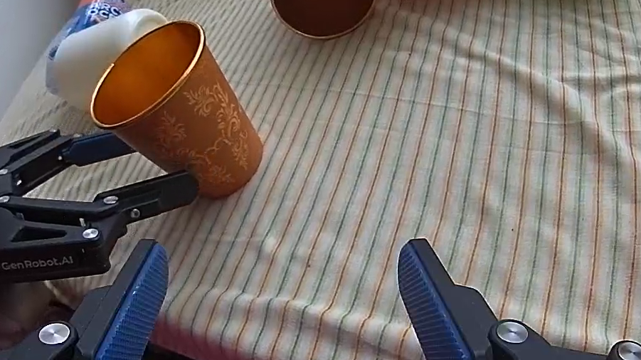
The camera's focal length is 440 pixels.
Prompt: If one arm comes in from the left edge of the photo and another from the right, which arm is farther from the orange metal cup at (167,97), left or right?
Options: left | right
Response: right

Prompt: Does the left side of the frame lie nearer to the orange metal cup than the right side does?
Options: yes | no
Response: yes

